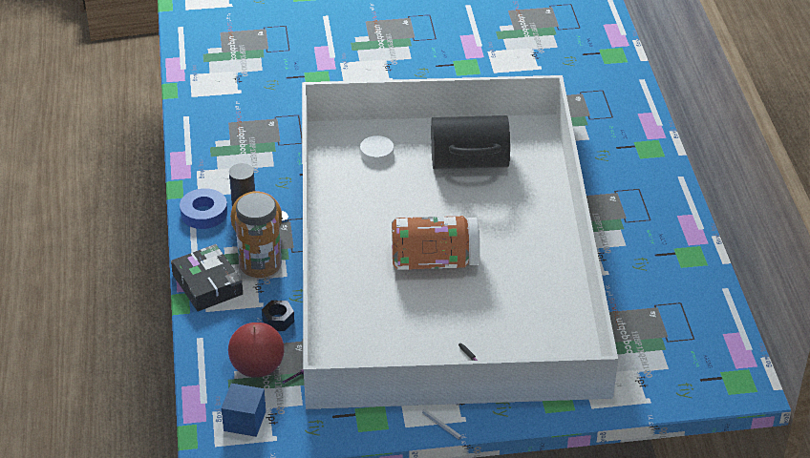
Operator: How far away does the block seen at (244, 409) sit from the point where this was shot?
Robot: 210cm.
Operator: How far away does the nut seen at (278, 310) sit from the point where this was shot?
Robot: 228cm.
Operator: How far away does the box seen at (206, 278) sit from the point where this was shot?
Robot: 230cm.
